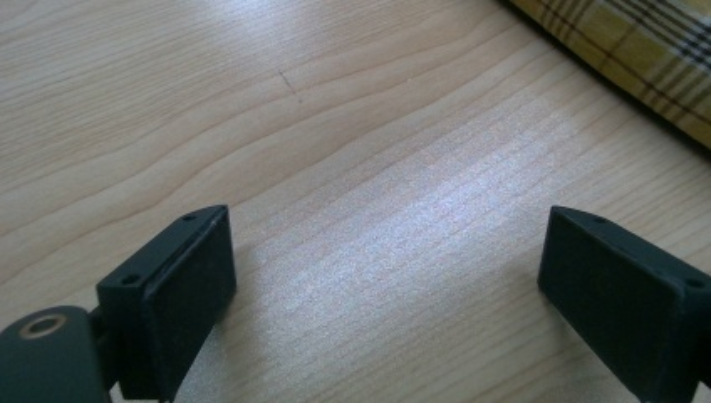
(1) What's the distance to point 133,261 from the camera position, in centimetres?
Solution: 6.6 centimetres.
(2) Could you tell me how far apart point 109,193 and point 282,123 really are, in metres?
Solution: 0.059 metres.
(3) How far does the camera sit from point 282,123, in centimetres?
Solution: 12.8 centimetres.
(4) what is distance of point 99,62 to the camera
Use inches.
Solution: 5.6 inches.
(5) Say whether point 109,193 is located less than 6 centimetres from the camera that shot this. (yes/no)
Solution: No.
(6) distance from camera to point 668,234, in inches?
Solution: 4.3 inches.
